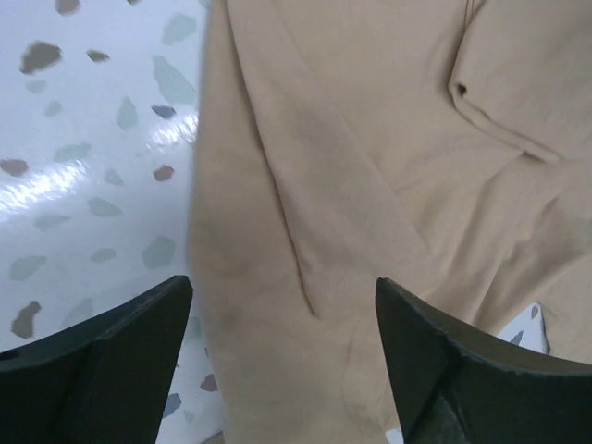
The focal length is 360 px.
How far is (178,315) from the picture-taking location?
0.134m

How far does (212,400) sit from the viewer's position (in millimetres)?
215

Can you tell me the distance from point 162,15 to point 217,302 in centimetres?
15.5

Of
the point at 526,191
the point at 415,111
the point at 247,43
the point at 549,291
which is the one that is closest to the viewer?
the point at 247,43

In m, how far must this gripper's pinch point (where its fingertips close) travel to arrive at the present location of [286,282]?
0.074

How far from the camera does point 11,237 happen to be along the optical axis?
17.0cm

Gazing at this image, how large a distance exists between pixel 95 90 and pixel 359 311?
0.648 ft

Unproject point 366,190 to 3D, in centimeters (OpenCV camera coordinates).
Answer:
(4.1, -2.2, 23.1)

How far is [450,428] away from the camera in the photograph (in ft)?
0.255

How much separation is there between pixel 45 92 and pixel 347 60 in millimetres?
159

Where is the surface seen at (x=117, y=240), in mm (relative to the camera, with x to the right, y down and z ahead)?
(-96, 8, 186)

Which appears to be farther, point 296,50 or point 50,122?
point 296,50

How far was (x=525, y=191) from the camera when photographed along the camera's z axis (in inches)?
10.96

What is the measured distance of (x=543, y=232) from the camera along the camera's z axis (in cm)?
28.6

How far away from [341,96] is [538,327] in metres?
0.260

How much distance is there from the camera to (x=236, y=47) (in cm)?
19.3

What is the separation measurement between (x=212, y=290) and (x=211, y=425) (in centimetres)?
8.5

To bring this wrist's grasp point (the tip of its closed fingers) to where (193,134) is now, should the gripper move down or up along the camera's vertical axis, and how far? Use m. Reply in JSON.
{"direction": "up", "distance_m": 0.073}

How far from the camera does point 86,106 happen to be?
17.3 cm

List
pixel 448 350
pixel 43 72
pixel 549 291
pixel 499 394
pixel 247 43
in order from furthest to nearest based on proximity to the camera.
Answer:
1. pixel 549 291
2. pixel 247 43
3. pixel 43 72
4. pixel 448 350
5. pixel 499 394

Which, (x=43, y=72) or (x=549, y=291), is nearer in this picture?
(x=43, y=72)

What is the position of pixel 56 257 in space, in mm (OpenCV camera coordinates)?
(-122, 16, 178)

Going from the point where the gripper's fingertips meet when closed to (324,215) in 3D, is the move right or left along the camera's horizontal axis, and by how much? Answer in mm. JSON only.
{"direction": "right", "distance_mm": 22}

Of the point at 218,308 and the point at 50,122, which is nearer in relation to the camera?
the point at 50,122

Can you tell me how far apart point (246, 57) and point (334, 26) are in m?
0.057

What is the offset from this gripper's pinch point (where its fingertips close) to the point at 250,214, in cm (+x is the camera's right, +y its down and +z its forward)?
(-2.2, -3.1, 6.0)

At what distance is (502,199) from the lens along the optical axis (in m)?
0.265
